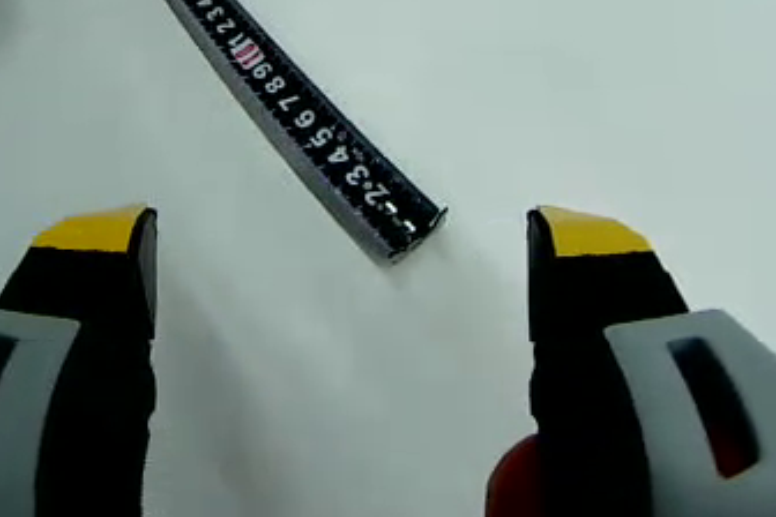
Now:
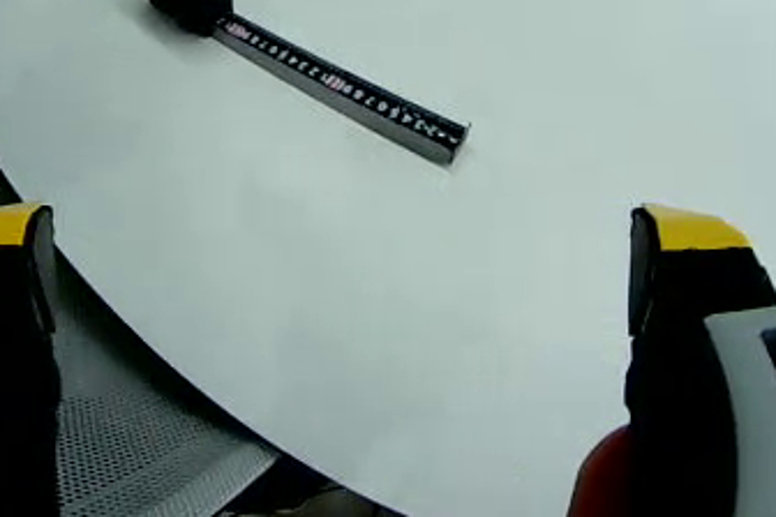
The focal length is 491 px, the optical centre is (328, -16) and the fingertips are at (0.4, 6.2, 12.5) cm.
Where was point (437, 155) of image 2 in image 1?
[375, 248]
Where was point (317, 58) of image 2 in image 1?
[239, 7]
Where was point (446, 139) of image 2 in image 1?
[399, 222]
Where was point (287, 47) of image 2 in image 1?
out of view
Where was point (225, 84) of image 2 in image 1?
[115, 17]
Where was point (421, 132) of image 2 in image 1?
[355, 190]
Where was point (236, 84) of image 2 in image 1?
[128, 20]
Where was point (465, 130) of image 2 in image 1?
[437, 214]
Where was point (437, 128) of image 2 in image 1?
[388, 192]
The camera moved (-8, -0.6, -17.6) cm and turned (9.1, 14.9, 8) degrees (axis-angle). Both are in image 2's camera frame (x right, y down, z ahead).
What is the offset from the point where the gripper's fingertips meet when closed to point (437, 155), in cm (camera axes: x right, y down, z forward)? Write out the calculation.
In image 1: (375, 248)
Lens distortion: significant, but it mostly cancels in the depth
Corrected for the turn = (375, 248) rotated by (-9.1, -14.9, -8) degrees = (291, 357)
Disparity in y = 357 − 155 = 202 px
Pixels from centre = 357 − (-16) = 373 px
Depth = (focal length × move down − pixels from centre × move ahead) / disparity = (491 × (-0.6) − 373 × (-17.6)) / 202 = (-294.6 − (-6564.8)) / 202 = 6270.2 / 202 = 31.0 cm
Right of the camera ≈ 7.3 cm
Down from the camera ≈ 11.5 cm
From the fingertips = (right, down, depth) − fingertips = (7.3, 11.5, 31.0) − (0.4, 6.2, 12.5) = (6.9, 5.3, 18.5) cm
Would the fingertips close on that exact spot? no
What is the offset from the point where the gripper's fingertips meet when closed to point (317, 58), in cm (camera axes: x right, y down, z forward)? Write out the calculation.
In image 1: (239, 7)
Lens distortion: small
Corrected for the turn = (239, 7) rotated by (-9.1, -14.9, -8) degrees = (104, 115)
Disparity in x = 104 − 317 = -213 px
Pixels from centre = 104 − 328 = -224 px
Depth = (focal length × move right − pixels from centre × move ahead) / disparity = (491 × (-8) − (-224) × (-17.6)) / (-213) = (-3928 − 3942.4) / (-213) = -7870.4 / (-213) = 37.0 cm
Right of the camera = (x − centre x) × depth / focal length = (317 − 328) × 37.0 / 491 = -0.8 cm
Down from the camera = (y − centre y) × depth / focal length = (58 − (-16)) × 37.0 / 491 = 5.6 cm
From the fingertips = (right, down, depth) − fingertips = (-0.8, 5.6, 37.0) − (0.4, 6.2, 12.5) = (-1.2, -0.6, 24.5) cm
Would the fingertips close on that exact spot? no
